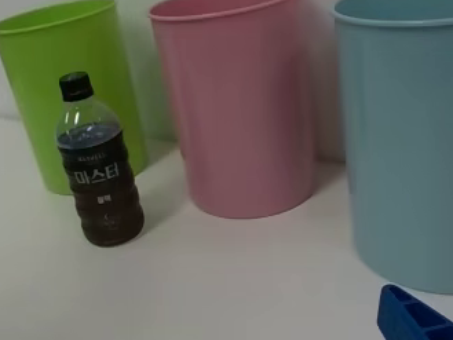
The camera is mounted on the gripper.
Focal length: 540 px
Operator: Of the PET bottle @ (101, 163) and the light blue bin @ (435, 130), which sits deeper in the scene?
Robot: The PET bottle is farther.
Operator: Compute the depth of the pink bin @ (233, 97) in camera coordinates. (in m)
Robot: Roughly 0.516 m from the viewpoint.
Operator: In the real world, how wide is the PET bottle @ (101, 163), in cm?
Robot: roughly 6.5 cm
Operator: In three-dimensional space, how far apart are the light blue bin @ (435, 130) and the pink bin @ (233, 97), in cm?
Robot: ~19.7 cm
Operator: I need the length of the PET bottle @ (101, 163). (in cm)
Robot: That's around 18.7 cm.
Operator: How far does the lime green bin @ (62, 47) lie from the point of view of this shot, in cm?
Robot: Its depth is about 61.5 cm.
